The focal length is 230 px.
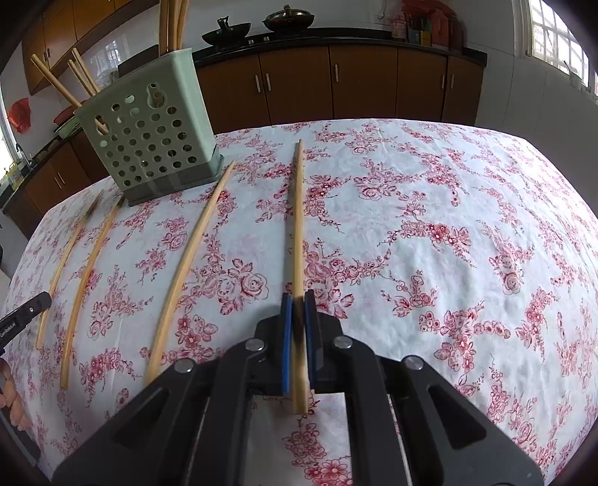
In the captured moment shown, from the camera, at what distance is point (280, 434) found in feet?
0.27

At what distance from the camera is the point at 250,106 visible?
1110 millimetres

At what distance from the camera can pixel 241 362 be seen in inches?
2.68

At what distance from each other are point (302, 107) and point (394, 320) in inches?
52.10

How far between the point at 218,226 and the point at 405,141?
0.24m

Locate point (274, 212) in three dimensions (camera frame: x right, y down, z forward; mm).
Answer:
(-19, -25, 181)

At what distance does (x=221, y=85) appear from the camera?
986mm

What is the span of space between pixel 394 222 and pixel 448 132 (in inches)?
9.88

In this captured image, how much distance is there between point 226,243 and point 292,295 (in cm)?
6.8

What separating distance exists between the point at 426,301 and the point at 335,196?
11.1 centimetres

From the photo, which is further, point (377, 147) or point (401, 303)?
point (377, 147)

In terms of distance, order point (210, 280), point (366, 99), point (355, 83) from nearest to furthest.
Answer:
point (210, 280)
point (355, 83)
point (366, 99)

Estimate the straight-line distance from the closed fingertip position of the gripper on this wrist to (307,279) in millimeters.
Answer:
19

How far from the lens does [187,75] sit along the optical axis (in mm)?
144

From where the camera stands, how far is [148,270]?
156mm

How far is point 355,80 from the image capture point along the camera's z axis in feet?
3.38

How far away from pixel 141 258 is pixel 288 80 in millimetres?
1241

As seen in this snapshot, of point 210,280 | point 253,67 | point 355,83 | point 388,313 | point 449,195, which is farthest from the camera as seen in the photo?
point 355,83

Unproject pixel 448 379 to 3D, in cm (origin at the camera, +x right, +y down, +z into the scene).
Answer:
(8.0, 7.2, 8.6)

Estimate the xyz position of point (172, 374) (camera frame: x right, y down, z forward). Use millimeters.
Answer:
(-42, 44, 59)

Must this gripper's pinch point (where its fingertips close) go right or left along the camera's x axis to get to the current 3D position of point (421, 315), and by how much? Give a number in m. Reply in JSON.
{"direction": "right", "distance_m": 0.069}

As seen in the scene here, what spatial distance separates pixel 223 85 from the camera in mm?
986

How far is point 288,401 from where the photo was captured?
94 mm

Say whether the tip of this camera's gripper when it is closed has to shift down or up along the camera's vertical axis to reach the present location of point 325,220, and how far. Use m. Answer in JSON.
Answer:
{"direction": "up", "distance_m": 0.054}

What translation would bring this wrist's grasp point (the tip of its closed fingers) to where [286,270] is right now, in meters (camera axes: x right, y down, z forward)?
(-0.008, -0.020, 0.016)

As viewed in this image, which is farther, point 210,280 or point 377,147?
point 377,147

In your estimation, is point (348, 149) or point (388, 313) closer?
point (388, 313)
